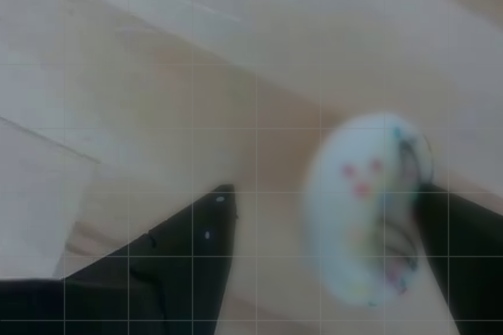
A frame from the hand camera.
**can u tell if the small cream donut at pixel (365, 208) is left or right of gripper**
right

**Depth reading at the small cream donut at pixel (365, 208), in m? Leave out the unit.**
0.106

